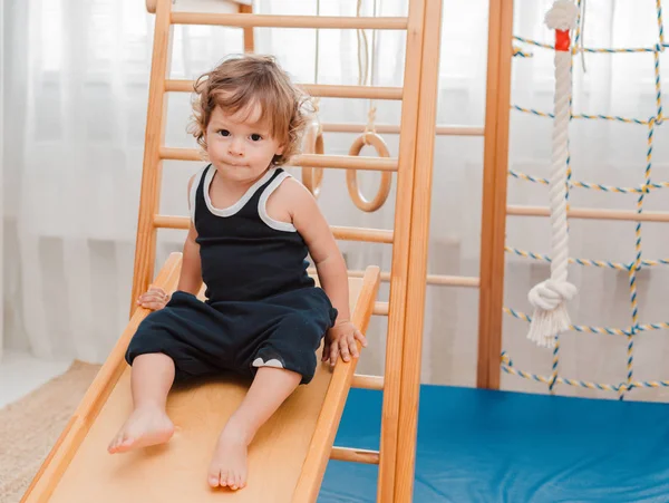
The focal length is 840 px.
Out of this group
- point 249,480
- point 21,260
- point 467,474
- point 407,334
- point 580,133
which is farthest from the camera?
point 21,260

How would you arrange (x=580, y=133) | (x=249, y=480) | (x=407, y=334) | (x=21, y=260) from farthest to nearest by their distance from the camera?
(x=21, y=260) → (x=580, y=133) → (x=407, y=334) → (x=249, y=480)

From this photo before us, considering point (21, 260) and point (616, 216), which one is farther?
point (21, 260)

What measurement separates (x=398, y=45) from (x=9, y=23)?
1016 mm

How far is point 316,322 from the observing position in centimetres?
114

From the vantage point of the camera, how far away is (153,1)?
1.47 m

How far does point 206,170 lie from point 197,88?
0.12 metres

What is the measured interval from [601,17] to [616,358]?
803 millimetres

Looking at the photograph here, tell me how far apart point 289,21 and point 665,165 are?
98 cm

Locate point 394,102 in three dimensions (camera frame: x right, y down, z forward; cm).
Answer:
(14, -35, 199)

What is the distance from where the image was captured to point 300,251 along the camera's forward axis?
1.22 metres

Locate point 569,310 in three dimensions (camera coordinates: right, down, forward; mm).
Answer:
(560, 141, 2004)

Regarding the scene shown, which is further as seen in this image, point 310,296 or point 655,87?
point 655,87

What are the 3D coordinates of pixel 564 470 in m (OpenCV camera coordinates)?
(0.45, 0.43, 1.65)

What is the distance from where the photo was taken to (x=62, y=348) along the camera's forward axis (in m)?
2.35

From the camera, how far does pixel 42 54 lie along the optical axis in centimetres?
218

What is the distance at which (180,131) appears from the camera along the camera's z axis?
2.13m

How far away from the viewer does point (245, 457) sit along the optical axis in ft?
3.37

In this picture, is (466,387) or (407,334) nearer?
(407,334)

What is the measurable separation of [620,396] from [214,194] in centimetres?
119

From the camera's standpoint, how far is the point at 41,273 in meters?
2.33

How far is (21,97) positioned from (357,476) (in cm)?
135

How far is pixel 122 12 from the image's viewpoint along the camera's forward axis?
210 centimetres
